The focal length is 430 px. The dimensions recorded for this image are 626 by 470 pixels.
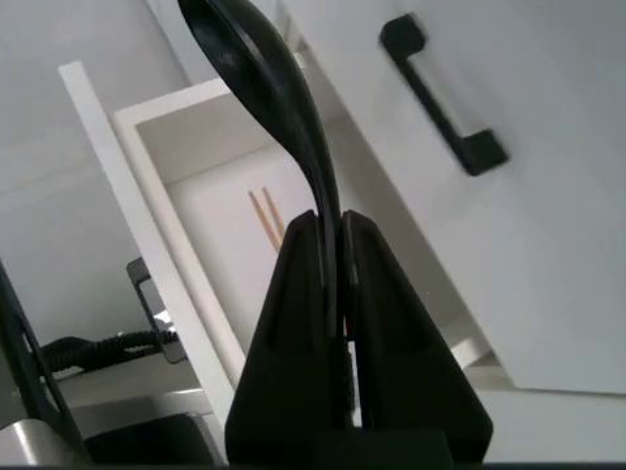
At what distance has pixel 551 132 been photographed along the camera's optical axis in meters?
0.211

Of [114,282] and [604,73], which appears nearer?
[604,73]

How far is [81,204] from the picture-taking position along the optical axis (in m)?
0.790

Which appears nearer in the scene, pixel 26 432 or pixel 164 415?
pixel 26 432

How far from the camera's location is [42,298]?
2.446 ft

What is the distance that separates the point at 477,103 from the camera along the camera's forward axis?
0.243 meters

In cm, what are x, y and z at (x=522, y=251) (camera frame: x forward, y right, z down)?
(26.3, 12.6, 1.0)

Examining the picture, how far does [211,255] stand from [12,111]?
64.3cm

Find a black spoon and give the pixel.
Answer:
(258, 78)

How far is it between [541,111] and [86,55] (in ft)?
3.005

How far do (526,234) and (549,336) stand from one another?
0.071 m

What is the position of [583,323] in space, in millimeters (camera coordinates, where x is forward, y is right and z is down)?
(243, 151, 49)

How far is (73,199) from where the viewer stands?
79.1cm

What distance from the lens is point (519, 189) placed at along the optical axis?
0.798 ft

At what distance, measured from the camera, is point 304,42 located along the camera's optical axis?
0.391 meters

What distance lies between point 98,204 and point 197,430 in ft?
1.555

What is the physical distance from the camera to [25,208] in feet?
2.562
